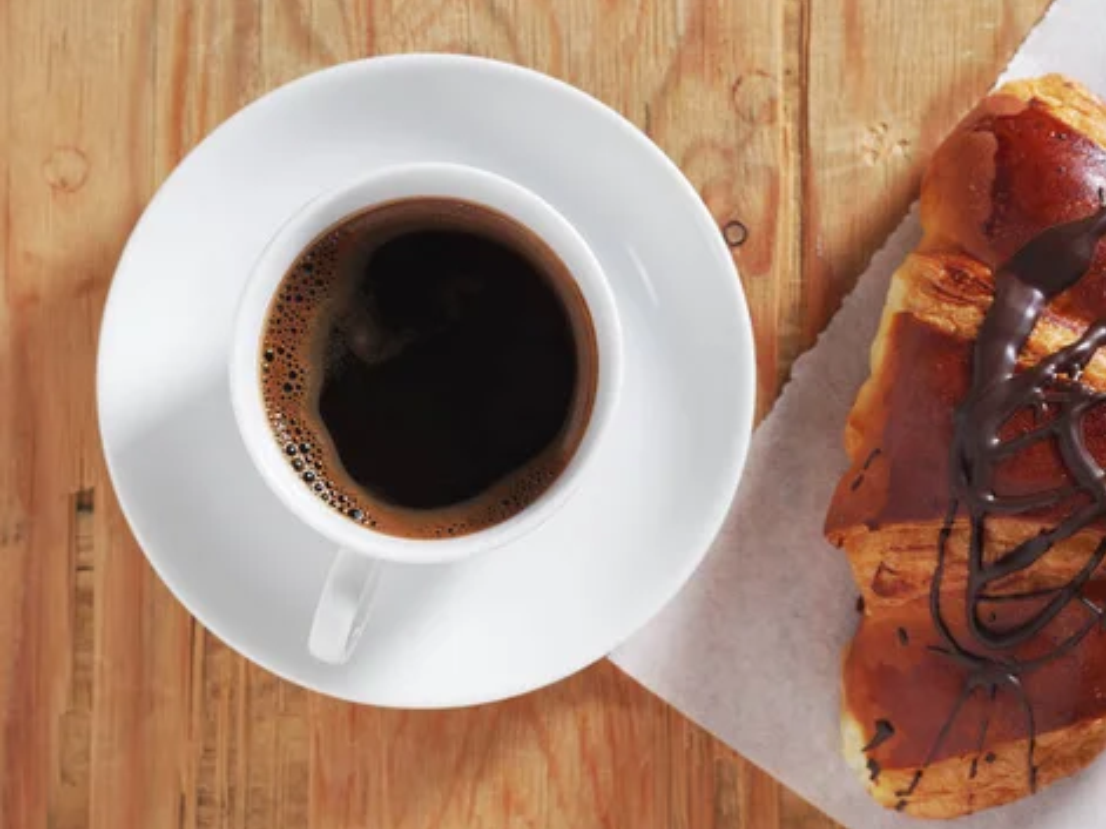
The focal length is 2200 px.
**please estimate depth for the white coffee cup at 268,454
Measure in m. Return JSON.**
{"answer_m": 0.47}

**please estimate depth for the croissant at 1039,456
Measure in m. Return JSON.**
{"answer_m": 0.49}

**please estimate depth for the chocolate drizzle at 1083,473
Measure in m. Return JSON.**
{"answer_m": 0.49}

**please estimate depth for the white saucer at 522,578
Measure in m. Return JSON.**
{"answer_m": 0.50}

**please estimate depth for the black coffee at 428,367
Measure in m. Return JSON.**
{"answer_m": 0.49}

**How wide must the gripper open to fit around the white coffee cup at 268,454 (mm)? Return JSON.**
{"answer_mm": 81}

